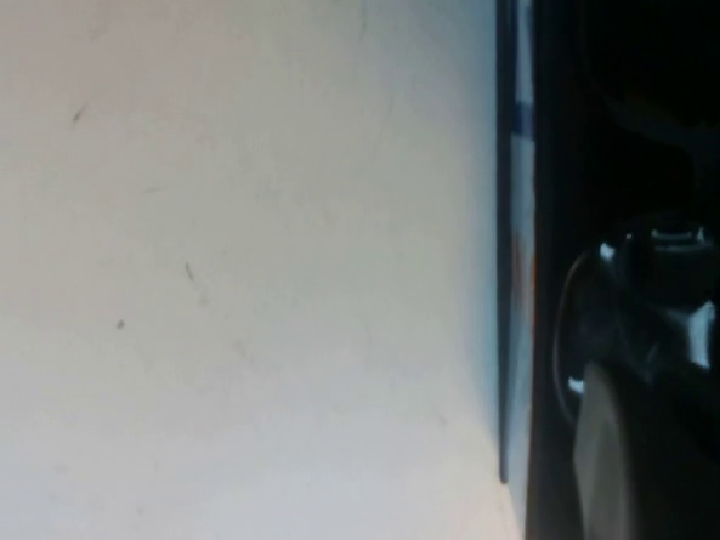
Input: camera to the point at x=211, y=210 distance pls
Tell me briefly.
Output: Its depth is about 19.1 cm.
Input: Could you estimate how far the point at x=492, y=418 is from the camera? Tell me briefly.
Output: Its depth is about 20.2 cm.
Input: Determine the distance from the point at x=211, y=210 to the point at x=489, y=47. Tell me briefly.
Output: approx 8.1 cm
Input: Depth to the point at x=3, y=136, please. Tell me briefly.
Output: 19.0 cm, roughly.
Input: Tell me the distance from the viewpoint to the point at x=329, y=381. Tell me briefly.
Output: 20.1 cm or so.
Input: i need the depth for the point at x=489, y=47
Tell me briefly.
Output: 17.8 cm, roughly.
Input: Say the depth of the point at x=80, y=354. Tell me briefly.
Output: I'd estimate 20.3 cm.
